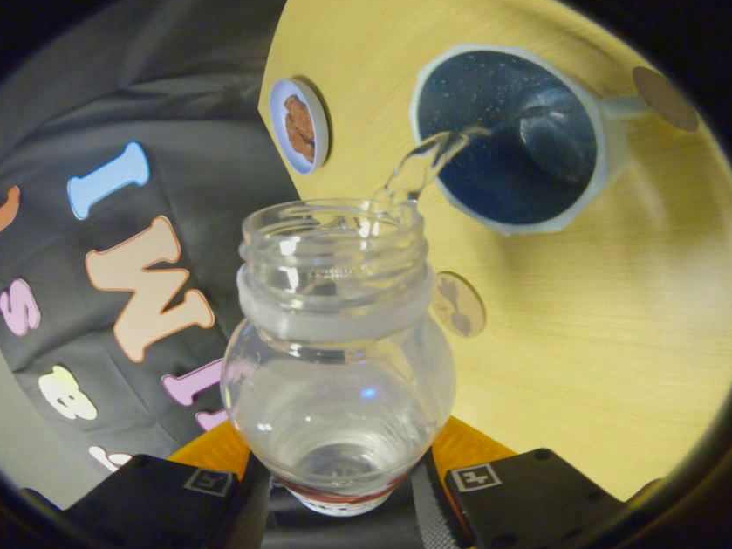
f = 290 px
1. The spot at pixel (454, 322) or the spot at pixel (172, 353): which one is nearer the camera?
the spot at pixel (454, 322)
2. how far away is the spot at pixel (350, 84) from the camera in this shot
12.0 in
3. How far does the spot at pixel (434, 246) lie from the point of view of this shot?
14.2 in
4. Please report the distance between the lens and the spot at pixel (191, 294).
25.1 in
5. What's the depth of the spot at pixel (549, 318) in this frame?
9.6 in
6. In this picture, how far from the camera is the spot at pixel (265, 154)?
26.9 in
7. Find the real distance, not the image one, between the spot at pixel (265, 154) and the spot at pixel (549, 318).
30.0 in
